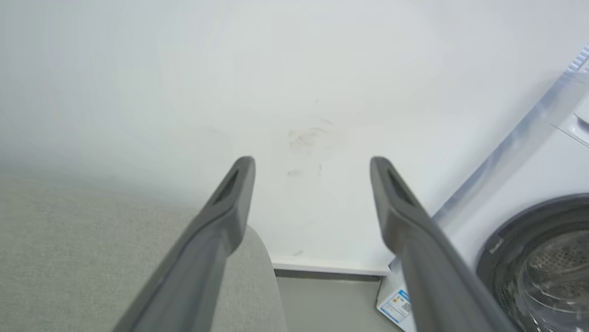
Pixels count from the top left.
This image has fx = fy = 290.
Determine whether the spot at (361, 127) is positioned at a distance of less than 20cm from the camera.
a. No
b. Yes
a.
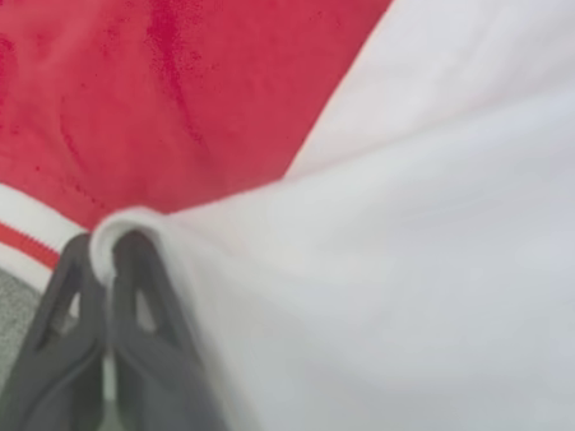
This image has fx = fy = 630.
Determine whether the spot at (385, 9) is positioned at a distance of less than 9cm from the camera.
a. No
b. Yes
a.
